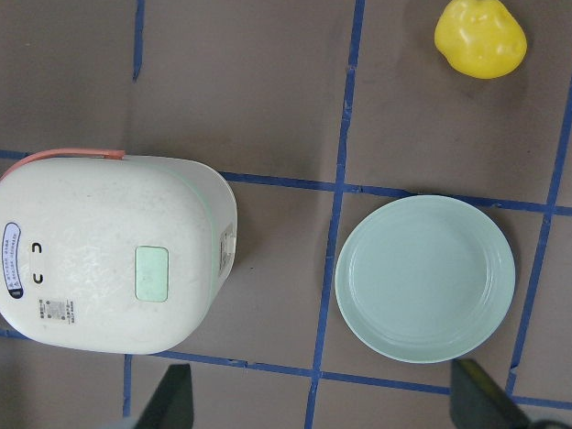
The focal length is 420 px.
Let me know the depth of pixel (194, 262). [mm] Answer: 342 mm.
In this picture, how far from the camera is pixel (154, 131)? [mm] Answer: 501 mm.
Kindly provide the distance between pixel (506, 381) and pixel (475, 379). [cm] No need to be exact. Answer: 47 cm.
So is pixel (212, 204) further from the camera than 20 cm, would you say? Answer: Yes.
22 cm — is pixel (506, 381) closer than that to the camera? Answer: No.
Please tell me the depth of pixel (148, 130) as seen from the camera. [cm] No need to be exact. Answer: 50 cm.
